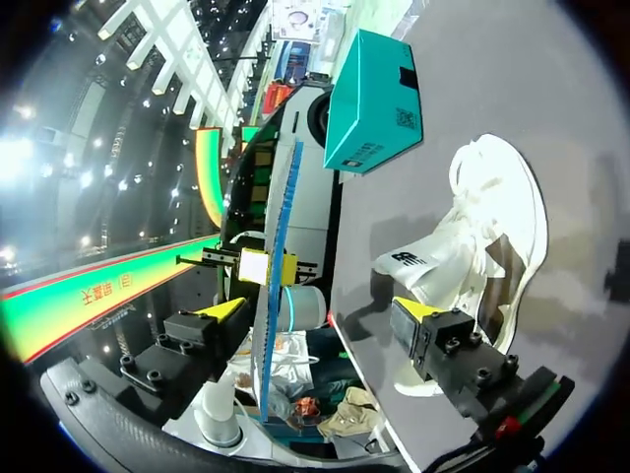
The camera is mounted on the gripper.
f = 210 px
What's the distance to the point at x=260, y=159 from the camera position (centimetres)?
Estimated at 258.0cm.

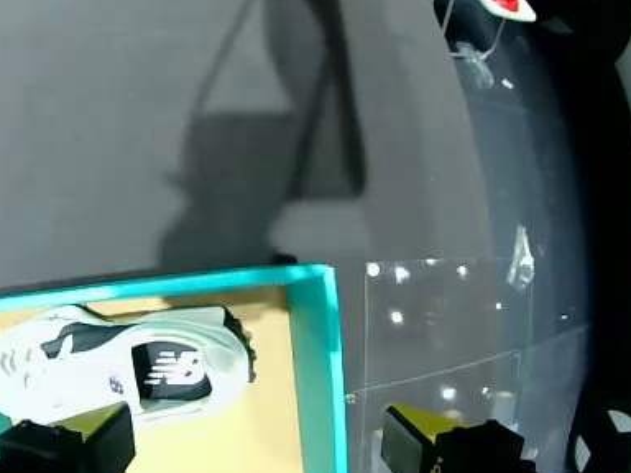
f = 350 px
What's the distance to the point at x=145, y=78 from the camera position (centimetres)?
Estimated at 33.4cm.

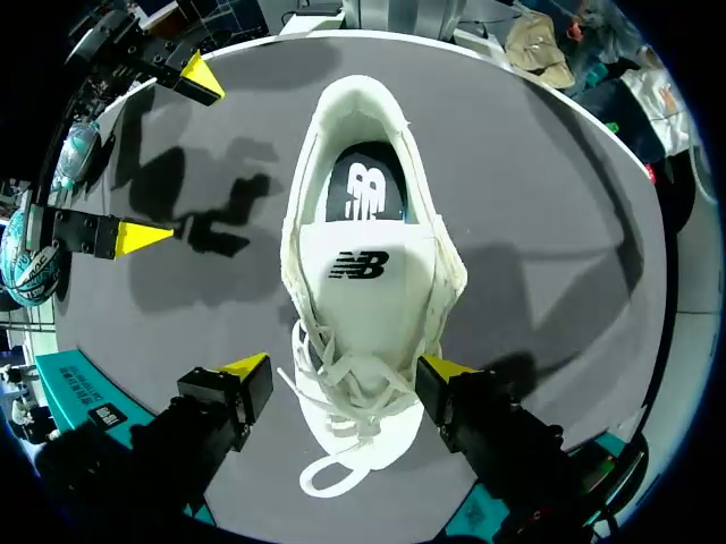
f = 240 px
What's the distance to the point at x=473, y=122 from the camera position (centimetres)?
Estimated at 21.8cm.

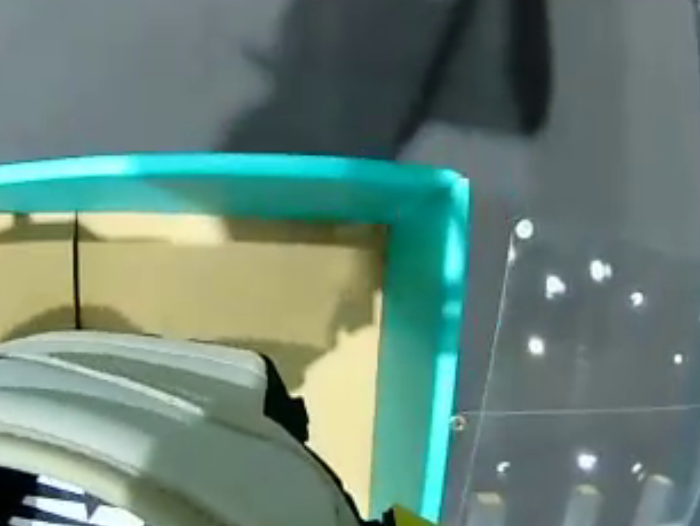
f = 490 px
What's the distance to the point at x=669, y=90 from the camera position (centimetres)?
Estimated at 33.5cm.

